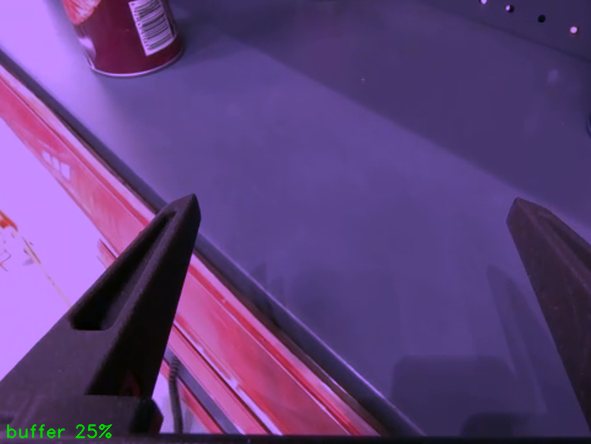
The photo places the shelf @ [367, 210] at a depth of 0.210 m.
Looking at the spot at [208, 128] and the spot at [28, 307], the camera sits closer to the spot at [208, 128].
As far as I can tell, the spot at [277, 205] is 0.216 m from the camera.
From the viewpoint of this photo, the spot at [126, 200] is 0.222 m away.
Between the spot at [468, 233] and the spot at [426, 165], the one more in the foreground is the spot at [468, 233].
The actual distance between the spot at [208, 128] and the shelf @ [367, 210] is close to 0.118 m.
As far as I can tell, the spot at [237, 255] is 0.196 m from the camera.
